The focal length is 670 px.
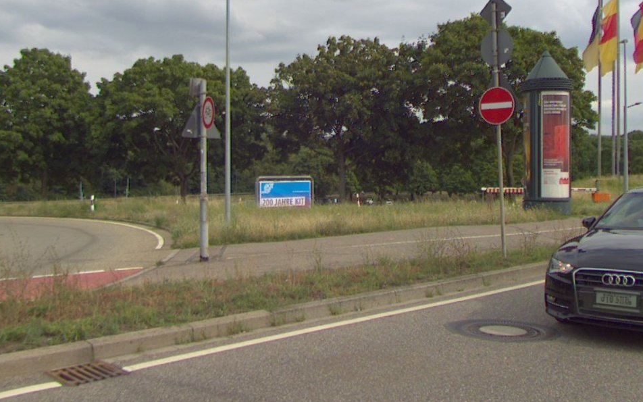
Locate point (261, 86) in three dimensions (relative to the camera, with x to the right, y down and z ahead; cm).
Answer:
(-440, -807, 4840)

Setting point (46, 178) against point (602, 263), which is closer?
point (602, 263)

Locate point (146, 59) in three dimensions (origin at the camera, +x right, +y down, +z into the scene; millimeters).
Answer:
(-13066, -10094, 48615)

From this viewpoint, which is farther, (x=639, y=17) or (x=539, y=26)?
(x=639, y=17)

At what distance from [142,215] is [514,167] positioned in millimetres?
29238

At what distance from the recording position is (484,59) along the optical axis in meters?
42.4

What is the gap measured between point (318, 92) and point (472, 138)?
533 inches

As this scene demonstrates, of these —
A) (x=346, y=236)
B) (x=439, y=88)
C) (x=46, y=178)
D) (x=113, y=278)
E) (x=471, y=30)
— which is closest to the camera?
(x=113, y=278)

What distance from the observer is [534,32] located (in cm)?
4471

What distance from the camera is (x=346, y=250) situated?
12.9m

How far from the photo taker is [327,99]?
46.7 m

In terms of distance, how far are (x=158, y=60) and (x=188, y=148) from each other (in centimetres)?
1103

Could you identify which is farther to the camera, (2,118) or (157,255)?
(2,118)

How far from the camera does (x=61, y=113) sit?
5210 centimetres

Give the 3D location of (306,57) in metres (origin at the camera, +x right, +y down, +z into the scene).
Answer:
(-1.10, -10.13, 48.70)

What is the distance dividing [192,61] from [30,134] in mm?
14904

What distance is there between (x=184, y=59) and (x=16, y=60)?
15.2 metres

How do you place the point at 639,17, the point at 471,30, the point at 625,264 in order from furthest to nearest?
the point at 639,17 → the point at 471,30 → the point at 625,264

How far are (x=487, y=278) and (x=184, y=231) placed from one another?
9.05 m

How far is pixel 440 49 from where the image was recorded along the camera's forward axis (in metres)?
43.5

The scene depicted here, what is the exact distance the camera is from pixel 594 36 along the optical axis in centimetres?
7142

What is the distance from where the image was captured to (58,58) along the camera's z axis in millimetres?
53375

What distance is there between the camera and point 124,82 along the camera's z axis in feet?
161
